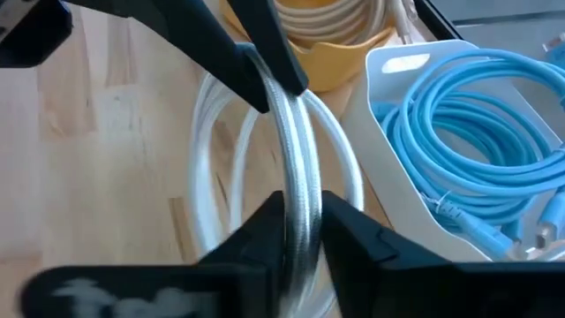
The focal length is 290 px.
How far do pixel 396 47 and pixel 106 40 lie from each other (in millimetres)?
295

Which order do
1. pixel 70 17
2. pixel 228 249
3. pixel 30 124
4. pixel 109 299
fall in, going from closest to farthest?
pixel 109 299 → pixel 228 249 → pixel 70 17 → pixel 30 124

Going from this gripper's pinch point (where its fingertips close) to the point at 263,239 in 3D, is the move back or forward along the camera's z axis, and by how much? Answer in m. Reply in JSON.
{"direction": "back", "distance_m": 0.040}

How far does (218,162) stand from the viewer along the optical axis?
0.851 ft

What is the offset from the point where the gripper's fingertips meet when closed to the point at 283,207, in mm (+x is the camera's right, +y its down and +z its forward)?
(-10, -3, -18)

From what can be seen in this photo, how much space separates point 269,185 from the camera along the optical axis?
25.8 centimetres

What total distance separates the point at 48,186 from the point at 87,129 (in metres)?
0.057

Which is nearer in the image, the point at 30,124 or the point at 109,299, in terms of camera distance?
the point at 109,299

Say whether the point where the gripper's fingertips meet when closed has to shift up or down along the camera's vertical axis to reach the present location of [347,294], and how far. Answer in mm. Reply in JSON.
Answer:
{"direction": "down", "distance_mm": 21}

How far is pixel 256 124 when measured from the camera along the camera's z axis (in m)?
0.287

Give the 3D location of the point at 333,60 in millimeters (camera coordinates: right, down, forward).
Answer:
(47, -88, 260)

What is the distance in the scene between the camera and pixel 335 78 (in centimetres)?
29.0

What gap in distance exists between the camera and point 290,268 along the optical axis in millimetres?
85

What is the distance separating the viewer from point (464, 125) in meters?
0.277

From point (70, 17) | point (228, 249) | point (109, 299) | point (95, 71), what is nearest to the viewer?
point (109, 299)

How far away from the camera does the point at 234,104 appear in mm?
294

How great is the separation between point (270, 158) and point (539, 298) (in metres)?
0.240

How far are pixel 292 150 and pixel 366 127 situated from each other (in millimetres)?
194

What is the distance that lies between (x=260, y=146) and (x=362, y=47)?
12.7 cm

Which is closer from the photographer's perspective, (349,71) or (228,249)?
(228,249)

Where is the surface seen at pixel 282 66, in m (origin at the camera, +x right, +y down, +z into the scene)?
(0.001, -0.027, 0.087)

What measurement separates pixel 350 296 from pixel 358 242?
0.85 inches

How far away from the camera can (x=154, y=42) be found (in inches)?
12.35

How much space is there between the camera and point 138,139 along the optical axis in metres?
0.255

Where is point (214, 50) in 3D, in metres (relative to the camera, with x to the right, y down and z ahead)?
(-0.020, -0.032, 0.087)

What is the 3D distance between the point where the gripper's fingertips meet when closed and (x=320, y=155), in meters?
0.177

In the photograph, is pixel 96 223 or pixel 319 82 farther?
pixel 319 82
